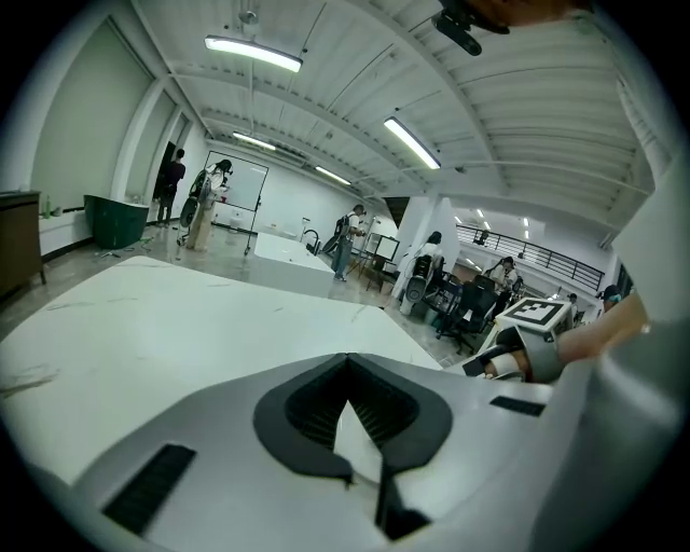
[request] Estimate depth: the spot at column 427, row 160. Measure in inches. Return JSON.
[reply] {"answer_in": 88.4}
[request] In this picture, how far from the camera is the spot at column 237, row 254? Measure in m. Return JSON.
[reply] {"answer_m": 2.791}
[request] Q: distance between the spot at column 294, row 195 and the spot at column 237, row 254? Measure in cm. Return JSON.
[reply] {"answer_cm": 297.6}
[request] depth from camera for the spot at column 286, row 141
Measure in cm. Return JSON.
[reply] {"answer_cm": 346.8}
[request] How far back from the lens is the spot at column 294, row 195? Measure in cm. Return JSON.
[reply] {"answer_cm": 478.8}
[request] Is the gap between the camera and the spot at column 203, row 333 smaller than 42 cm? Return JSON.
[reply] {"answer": true}
